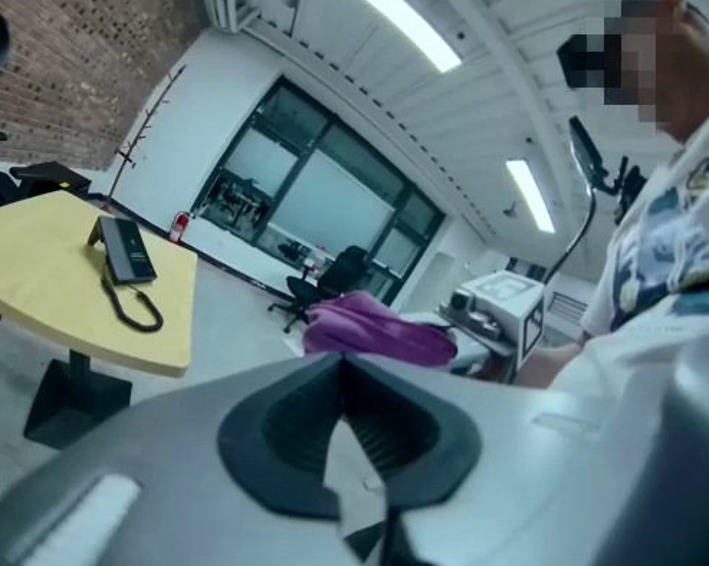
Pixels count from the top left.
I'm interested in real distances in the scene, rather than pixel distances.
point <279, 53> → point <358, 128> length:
1.43 m
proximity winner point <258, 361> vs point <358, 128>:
Point <258, 361>
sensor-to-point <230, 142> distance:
2.07 m
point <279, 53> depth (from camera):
1.63 m
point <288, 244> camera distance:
2.87 m
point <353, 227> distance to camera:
3.16 m
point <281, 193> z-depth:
2.58 m
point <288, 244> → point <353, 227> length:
0.99 m
